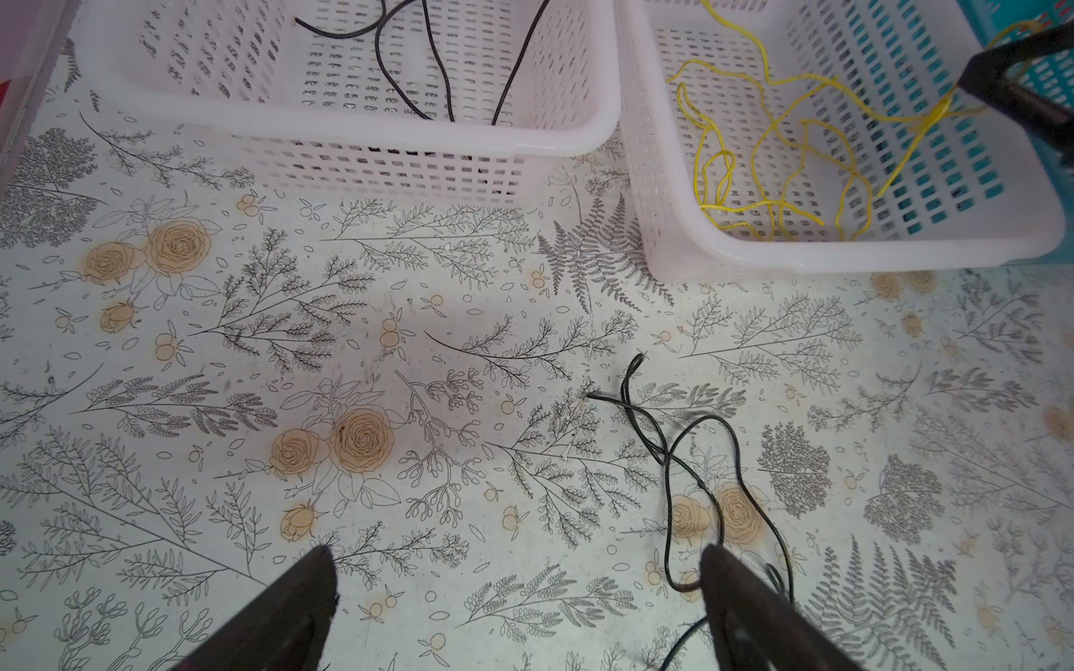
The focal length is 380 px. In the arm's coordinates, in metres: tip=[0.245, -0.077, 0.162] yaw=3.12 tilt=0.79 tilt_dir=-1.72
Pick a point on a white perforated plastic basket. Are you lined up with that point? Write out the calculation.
White perforated plastic basket: at (221, 66)
Spot straight below the gripper: (485, 519)
Offset right in the picture ≈ -0.179 m
Offset up in the picture ≈ 0.260 m
Picture right, in the arm's axes = (cos(yaw), sin(yaw)) = (cos(3.12), sin(3.12)) = (-1.000, 0.022)
Picture up, in the arm's axes = (-sin(yaw), cos(yaw)) = (-0.022, -1.000)
Move = offset right × picture right + offset up × picture up = -0.179 × (-1.000, 0.022) + 0.260 × (-0.022, -1.000) = (0.173, -0.264) m
New position = tip + move = (0.245, -0.077) + (0.173, -0.264) = (0.418, -0.341) m
Length of the move = √(0.173² + (-0.264)²) = 0.316 m
Lined up (within 0.02 m)? 0.316 ≥ 0.02, so no
